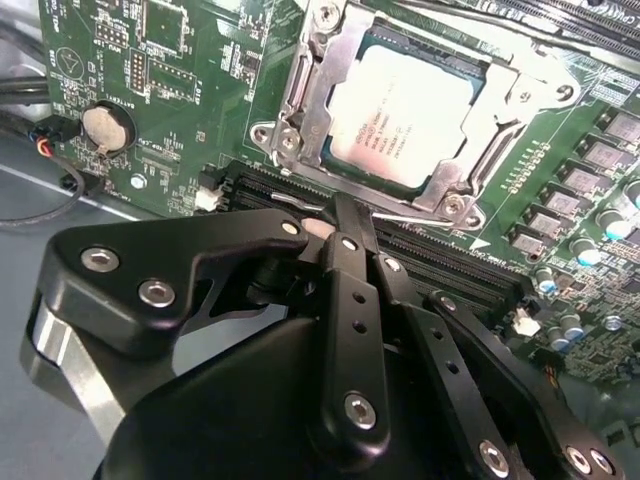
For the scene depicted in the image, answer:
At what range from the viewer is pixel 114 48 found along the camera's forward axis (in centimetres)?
15.6

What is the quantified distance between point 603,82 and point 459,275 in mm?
91

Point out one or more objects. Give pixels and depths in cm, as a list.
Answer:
- cpu (400,114): 14.0 cm
- board (181,90): 16.0 cm
- socket (301,84): 14.3 cm

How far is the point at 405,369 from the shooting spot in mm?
88

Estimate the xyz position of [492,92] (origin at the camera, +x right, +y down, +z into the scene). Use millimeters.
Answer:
(58, -48, 131)

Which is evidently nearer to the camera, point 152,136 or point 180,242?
point 180,242

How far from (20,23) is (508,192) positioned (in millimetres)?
224

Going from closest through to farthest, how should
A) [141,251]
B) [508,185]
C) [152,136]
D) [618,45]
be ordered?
1. [141,251]
2. [618,45]
3. [508,185]
4. [152,136]

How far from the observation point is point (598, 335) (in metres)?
0.19

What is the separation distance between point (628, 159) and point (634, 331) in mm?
92

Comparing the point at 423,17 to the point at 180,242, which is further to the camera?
the point at 423,17

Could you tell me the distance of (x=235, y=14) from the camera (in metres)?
0.14

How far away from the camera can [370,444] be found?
59mm

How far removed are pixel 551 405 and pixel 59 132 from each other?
8.03 inches

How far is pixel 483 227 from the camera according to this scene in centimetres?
16.8

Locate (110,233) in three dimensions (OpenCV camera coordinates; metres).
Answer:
(-0.040, -0.001, 0.076)

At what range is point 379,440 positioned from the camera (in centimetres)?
6.0

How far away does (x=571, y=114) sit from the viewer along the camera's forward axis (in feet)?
0.44
